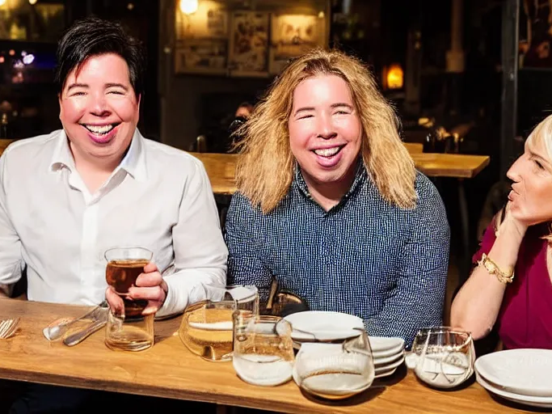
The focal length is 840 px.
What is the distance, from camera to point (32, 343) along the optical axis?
168 cm

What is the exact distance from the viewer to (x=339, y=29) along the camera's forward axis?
18.4 feet

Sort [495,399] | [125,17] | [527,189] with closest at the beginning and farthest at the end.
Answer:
[495,399] → [527,189] → [125,17]

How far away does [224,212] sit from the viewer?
136 inches

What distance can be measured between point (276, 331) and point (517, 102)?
424cm

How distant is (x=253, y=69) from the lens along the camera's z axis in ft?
18.5

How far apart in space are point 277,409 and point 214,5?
4625 mm

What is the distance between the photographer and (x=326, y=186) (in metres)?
2.09

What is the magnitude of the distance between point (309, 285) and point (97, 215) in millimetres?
572

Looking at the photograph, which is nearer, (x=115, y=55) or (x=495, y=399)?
(x=495, y=399)

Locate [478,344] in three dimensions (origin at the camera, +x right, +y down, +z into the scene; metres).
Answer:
(0.82, 0.56, 3.43)

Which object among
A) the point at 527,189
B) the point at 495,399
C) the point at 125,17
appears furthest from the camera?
the point at 125,17

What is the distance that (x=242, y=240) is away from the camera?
2.16m

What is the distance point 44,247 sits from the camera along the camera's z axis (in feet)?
7.10

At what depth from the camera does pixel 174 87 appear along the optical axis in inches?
218

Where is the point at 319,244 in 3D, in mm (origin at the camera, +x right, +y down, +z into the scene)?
(110, 94, 2109)

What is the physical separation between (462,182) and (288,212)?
3077 millimetres

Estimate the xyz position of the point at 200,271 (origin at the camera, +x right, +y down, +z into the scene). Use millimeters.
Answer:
(-188, 160, 2092)

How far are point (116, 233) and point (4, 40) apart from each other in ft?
12.0

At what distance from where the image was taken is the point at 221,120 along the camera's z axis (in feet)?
18.2

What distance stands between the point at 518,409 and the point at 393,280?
71 centimetres

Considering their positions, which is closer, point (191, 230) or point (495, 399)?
point (495, 399)

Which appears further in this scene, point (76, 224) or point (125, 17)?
point (125, 17)
